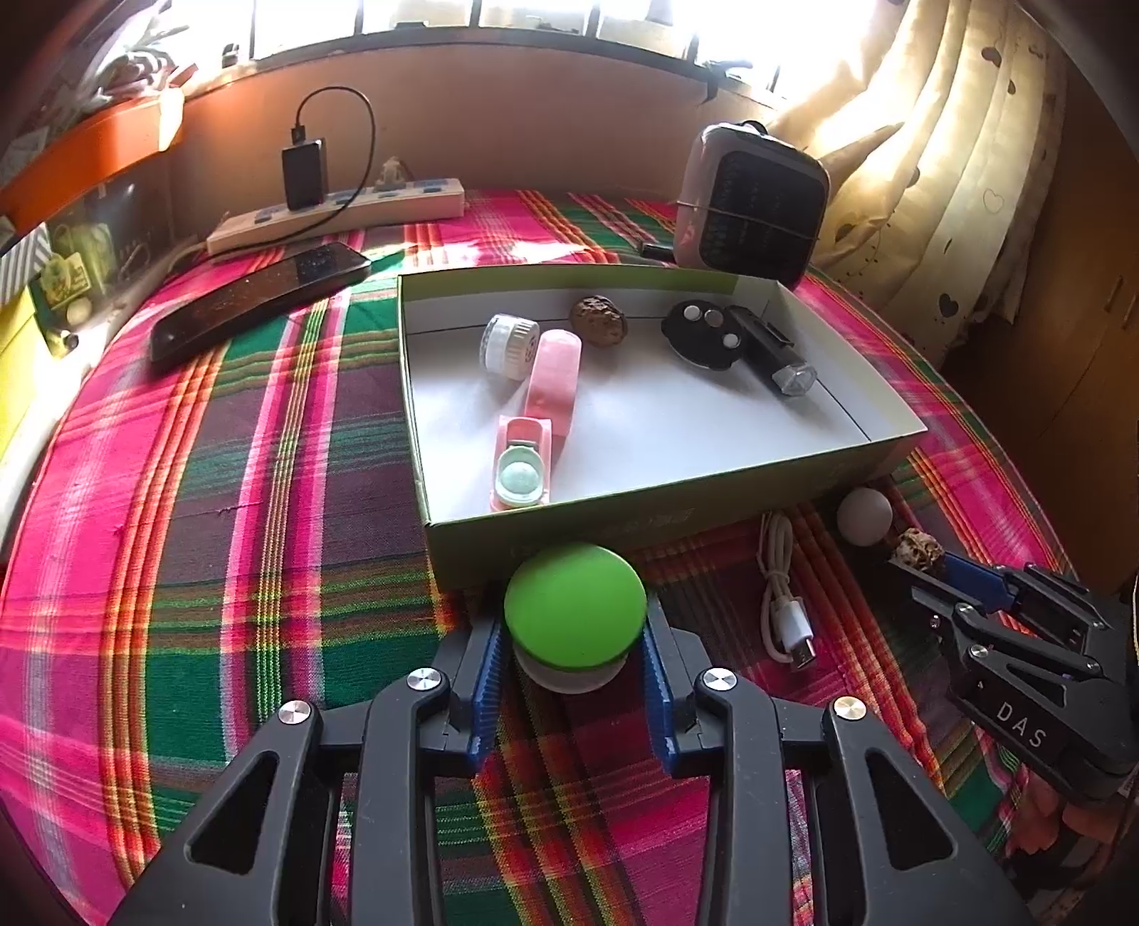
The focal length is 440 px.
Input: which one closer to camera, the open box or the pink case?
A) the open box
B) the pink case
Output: A
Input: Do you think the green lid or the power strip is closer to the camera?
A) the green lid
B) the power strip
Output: A
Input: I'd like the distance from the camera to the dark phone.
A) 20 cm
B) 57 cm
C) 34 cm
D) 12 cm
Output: A
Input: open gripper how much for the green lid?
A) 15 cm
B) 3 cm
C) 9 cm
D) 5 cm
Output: B
